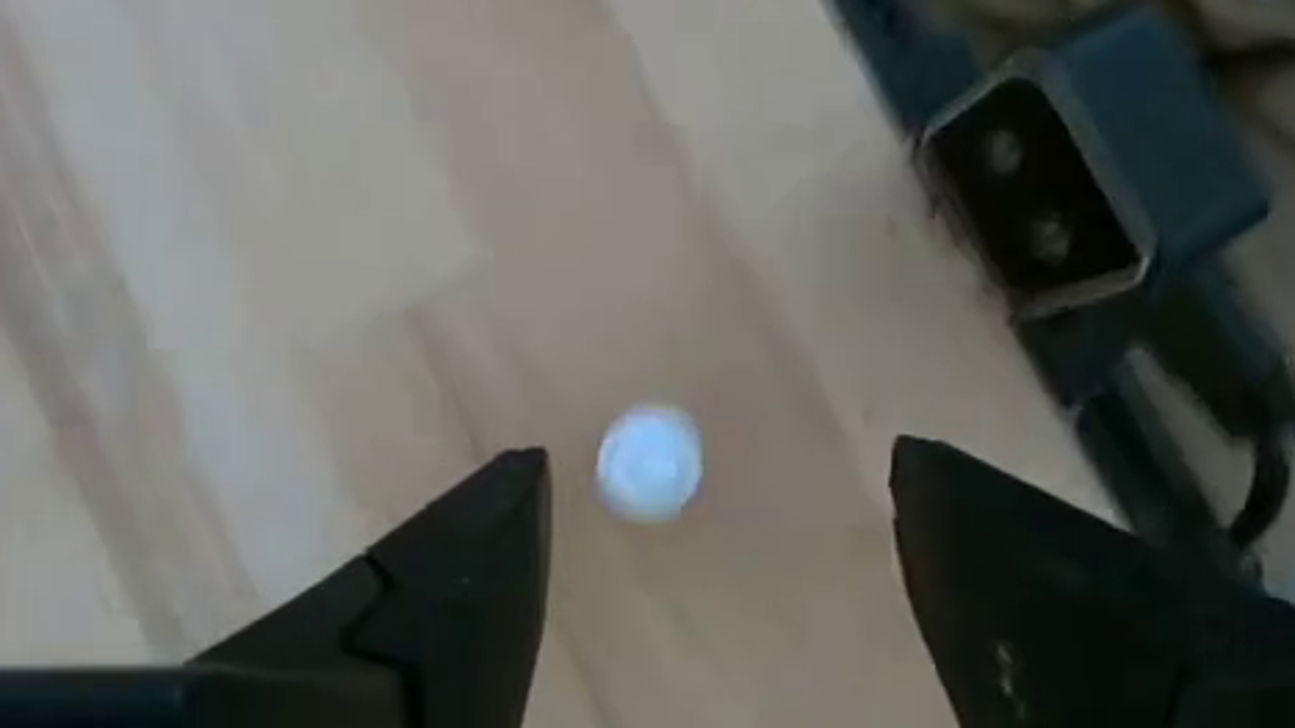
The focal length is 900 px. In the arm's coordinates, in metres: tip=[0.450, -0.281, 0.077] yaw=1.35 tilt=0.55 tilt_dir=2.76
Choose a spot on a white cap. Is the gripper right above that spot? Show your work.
White cap: at (654, 463)
Where the gripper would land: (680, 471)
Gap right in the picture ≈ -0.003 m
Gap up in the picture ≈ 0.001 m
Picture right, in the arm's axes = (cos(yaw), sin(yaw)) = (cos(1.35), sin(1.35)) = (0.219, 0.976)
Picture up, in the arm's axes = (-sin(yaw), cos(yaw)) = (-0.976, 0.219)
Move = gap right × picture right + gap up × picture up = -0.003 × (0.219, 0.976) + 0.001 × (-0.976, 0.219) = (-0.002, -0.003) m
Target = tip + move = (0.450, -0.281) + (-0.002, -0.003) = (0.448, -0.284) m
Length of the move = √((-0.002)² + (-0.003)²) = 0.004 m
Lined up (within 0.02 m)? 0.004 < 0.02, so yes
